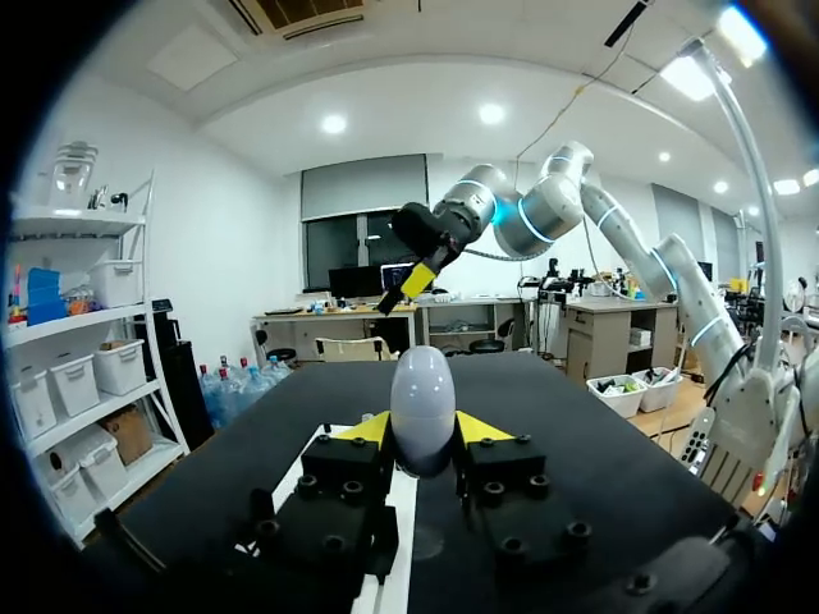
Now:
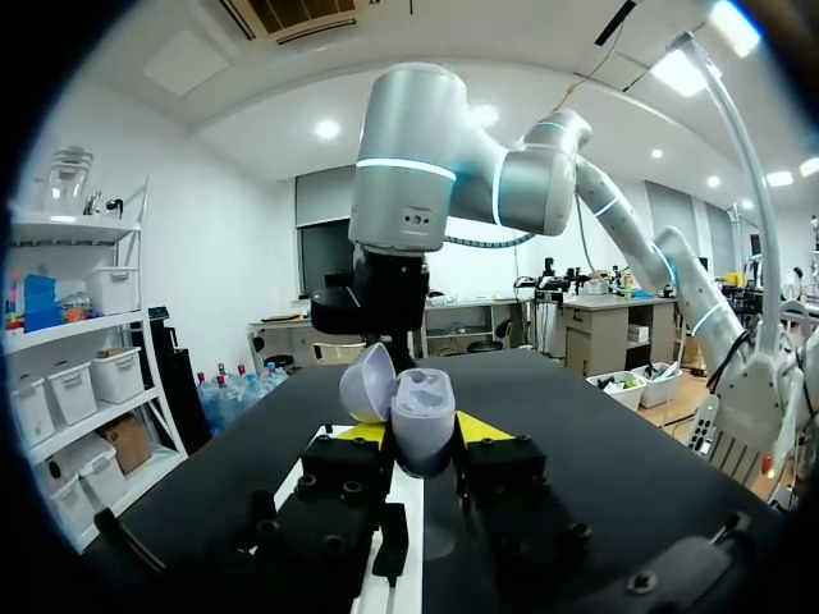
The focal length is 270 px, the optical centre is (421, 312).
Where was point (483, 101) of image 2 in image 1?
[489, 100]
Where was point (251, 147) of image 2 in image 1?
[257, 141]
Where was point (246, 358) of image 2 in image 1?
[248, 351]
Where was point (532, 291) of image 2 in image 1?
[536, 291]
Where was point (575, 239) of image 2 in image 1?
[580, 240]
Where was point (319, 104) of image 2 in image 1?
[325, 99]
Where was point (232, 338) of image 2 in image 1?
[235, 331]
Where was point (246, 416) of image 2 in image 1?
[247, 413]
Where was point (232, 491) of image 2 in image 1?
[232, 488]
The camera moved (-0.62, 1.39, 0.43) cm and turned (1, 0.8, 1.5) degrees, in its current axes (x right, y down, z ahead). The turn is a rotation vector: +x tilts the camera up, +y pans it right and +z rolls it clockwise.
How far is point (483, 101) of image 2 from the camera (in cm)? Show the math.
In image 1: (489, 100)
Lens distortion: too large to triangulate
Estimated depth ≈ 175.5 cm
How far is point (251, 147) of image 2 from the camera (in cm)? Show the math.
In image 1: (257, 141)
Lens distortion: too large to triangulate
Estimated depth ≈ 189.5 cm
